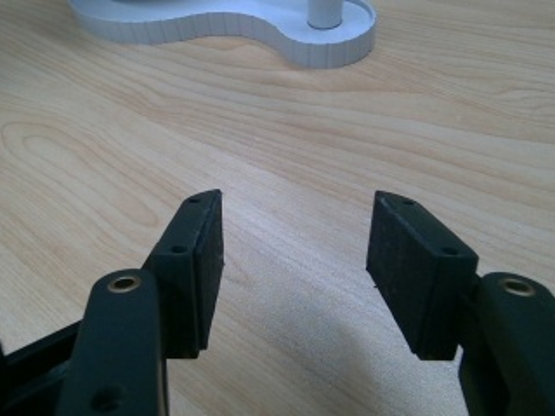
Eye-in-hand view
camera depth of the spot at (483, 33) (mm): 226
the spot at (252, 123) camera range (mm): 191
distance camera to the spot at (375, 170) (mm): 166
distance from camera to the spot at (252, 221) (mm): 154
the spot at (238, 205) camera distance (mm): 159
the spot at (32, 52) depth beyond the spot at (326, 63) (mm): 39
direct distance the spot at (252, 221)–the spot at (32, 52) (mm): 217
